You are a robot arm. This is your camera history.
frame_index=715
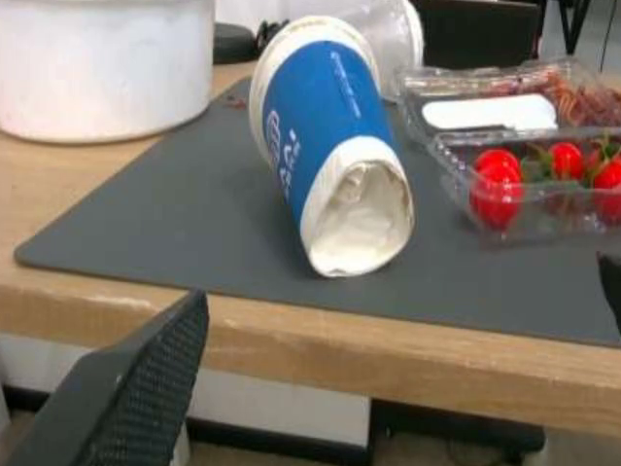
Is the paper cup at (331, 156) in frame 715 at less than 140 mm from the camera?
no

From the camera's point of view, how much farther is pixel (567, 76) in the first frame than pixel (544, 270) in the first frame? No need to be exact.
181 mm

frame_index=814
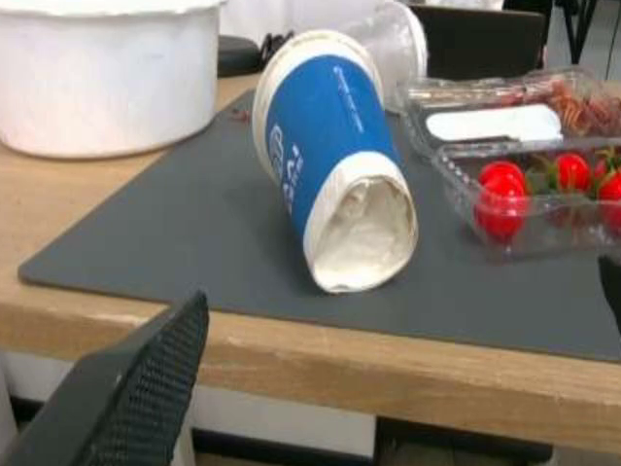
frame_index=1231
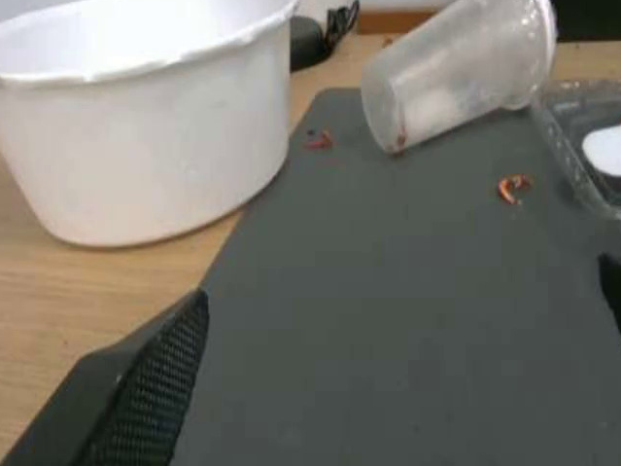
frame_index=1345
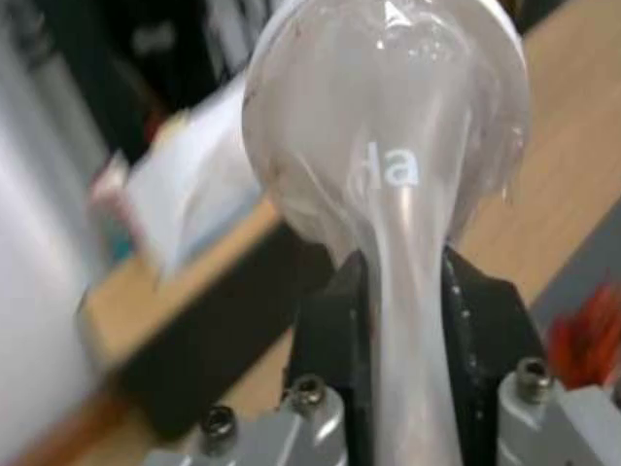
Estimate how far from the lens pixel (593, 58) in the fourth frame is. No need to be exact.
555 mm

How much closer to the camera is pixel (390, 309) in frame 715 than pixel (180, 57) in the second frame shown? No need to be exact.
185 mm

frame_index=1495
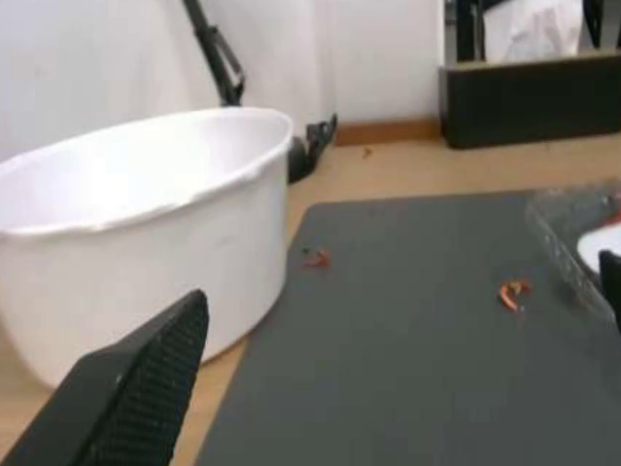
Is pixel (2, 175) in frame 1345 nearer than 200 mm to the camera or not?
no

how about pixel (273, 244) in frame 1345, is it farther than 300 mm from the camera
yes

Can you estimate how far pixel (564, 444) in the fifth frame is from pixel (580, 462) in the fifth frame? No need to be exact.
10 mm

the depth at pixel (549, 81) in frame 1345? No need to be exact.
555 mm

